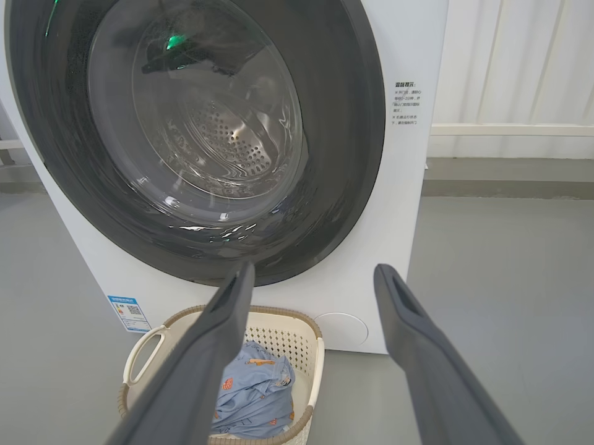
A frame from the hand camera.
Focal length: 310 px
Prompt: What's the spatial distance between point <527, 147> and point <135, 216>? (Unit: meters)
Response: 1.396

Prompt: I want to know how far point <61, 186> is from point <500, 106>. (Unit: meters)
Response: 1.272

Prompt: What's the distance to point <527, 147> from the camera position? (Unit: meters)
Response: 1.185

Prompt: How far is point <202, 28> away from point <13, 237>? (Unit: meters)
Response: 1.166

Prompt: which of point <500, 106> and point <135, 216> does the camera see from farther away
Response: point <500, 106>

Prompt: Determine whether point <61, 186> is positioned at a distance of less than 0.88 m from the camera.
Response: Yes

